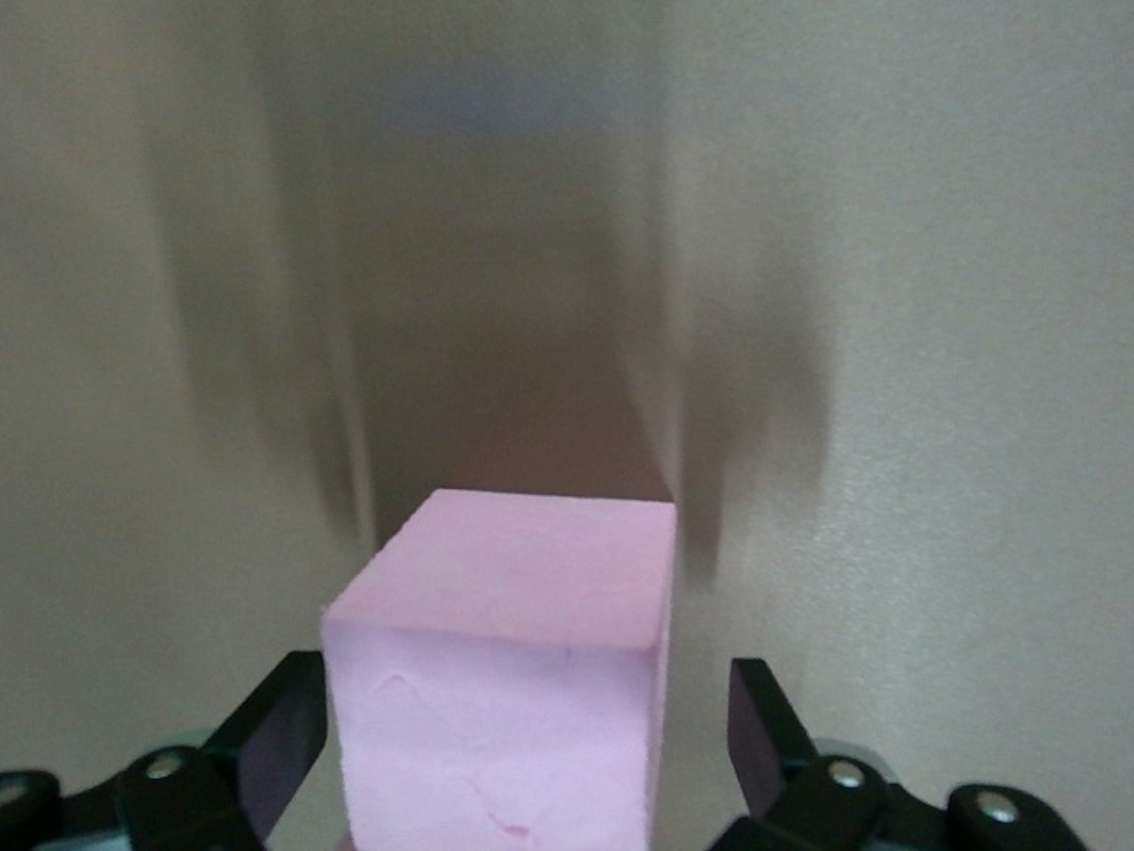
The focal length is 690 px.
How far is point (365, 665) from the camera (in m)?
0.12
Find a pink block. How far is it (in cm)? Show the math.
Pixel: (493, 646)
Edge pixels: (330, 671), (663, 671)
Size in the image = 663 − 330 = 333 px
True size ≈ 5.8 cm
Depth = focal length × true size ÷ size in the image = 690 × 5.8 ÷ 333 = 12.0 cm
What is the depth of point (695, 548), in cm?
17.1
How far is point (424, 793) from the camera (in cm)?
12.6
